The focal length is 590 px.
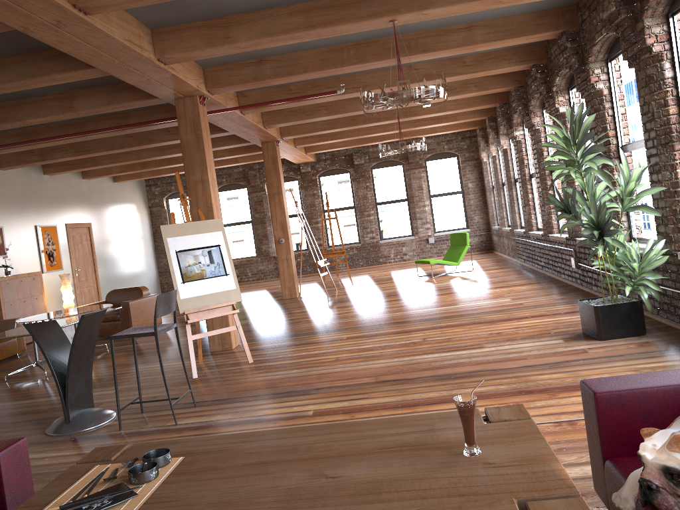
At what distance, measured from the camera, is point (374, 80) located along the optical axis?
519cm

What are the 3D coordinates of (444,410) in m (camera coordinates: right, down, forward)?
(0.70, 1.22, 3.92)

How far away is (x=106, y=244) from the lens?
14.1m

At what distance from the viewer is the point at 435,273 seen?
12434 mm

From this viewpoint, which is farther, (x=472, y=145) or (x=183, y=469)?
(x=472, y=145)

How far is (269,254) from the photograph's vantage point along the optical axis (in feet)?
53.8

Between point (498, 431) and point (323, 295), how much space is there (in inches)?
368

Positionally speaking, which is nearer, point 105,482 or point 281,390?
point 105,482

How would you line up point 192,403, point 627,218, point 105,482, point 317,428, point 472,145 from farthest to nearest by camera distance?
1. point 472,145
2. point 627,218
3. point 192,403
4. point 317,428
5. point 105,482

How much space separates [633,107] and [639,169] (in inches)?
61.1

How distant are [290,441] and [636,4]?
4.82m

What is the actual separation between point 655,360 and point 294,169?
12662mm

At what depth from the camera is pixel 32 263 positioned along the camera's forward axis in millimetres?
11210

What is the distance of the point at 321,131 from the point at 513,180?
165 inches

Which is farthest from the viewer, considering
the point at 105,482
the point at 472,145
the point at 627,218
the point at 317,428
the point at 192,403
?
the point at 472,145

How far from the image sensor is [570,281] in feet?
27.8

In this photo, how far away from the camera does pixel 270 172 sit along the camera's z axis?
11440mm

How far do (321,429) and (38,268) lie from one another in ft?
35.2

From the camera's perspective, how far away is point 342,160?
16097 millimetres

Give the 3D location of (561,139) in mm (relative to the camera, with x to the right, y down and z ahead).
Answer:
(1874, -745, 4978)

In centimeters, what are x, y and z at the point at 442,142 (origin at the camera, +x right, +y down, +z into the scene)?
(276, -230, 1582)

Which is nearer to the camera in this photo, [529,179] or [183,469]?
[183,469]

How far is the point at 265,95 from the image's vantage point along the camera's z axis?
844 cm
